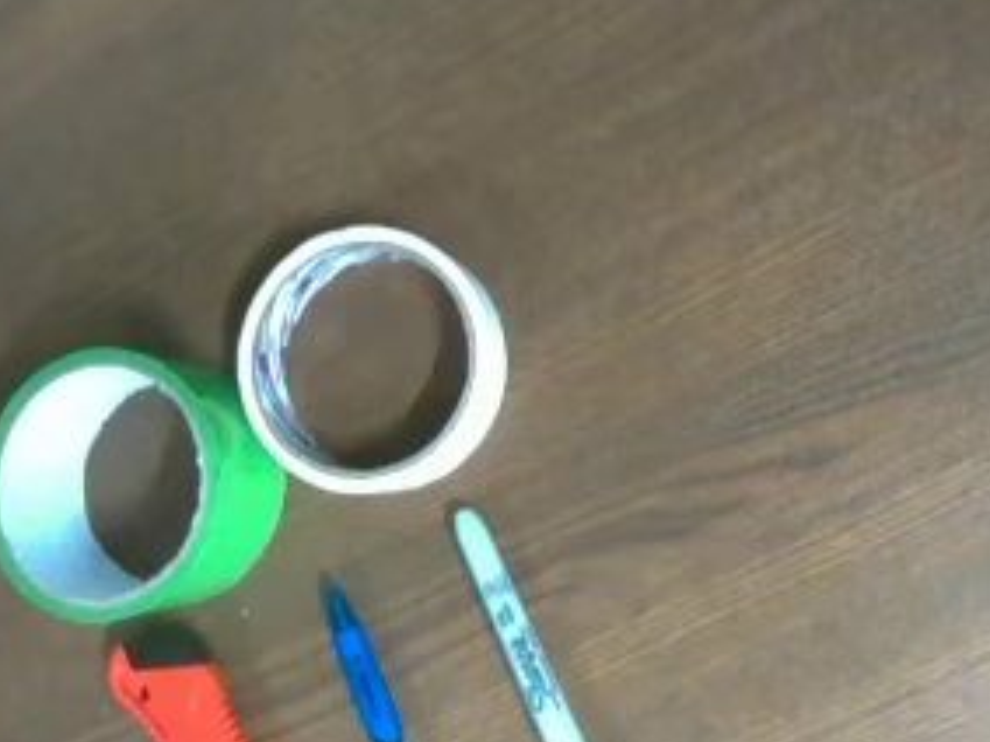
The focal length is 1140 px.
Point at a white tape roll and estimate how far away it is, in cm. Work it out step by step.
Pixel: (369, 243)
Endpoints: (239, 358), (505, 358)
Size in pixels = 505 - 239 = 266 px
Physical size ≈ 9.3 cm
Distance from the camera = focal length × physical size / size in pixels = 1140 × 9.3 / 266 = 39.9 cm
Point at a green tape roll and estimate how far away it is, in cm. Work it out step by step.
Pixel: (61, 568)
Endpoints: (99, 346), (158, 606)
Size in pixels = √((158 - 99)² + (606 - 346)²) = 267 px
Physical size ≈ 8.7 cm
Distance from the camera = focal length × physical size / size in pixels = 1140 × 8.7 / 267 = 37.1 cm
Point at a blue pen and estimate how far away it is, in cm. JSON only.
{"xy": [379, 726], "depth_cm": 37.7}
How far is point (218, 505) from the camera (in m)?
0.365
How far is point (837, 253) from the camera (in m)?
0.376
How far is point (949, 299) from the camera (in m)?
0.366
